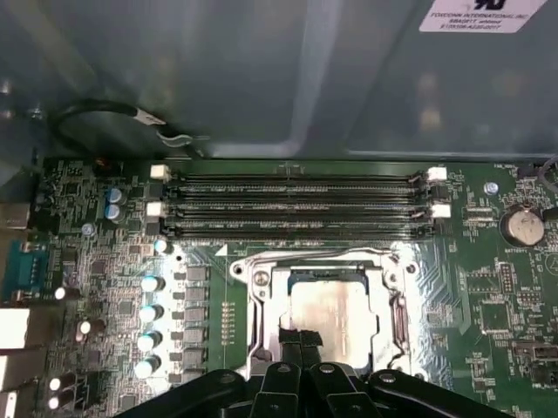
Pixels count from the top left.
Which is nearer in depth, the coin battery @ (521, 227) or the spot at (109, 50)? the spot at (109, 50)
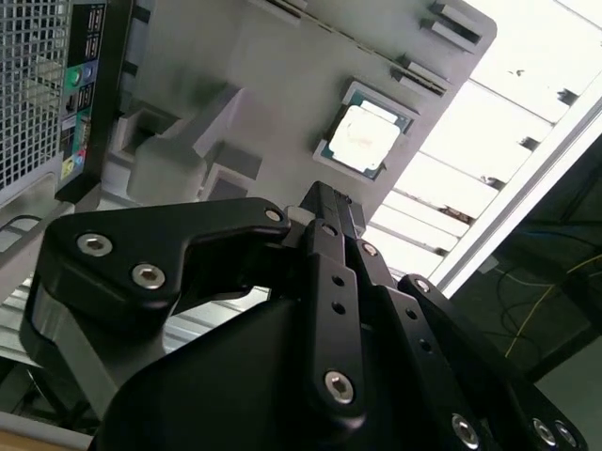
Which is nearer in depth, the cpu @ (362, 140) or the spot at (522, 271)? the cpu @ (362, 140)
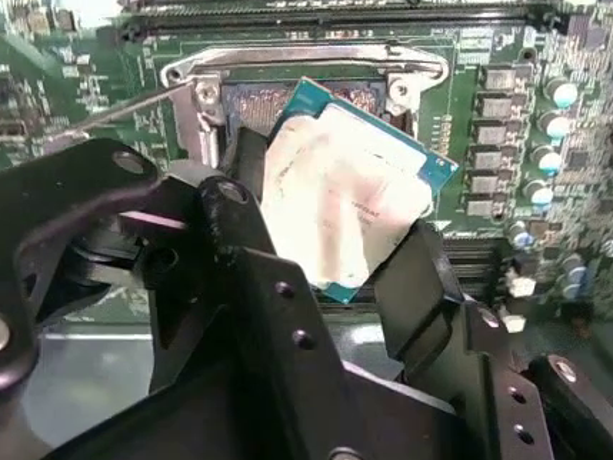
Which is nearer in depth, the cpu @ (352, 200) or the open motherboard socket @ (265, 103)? the cpu
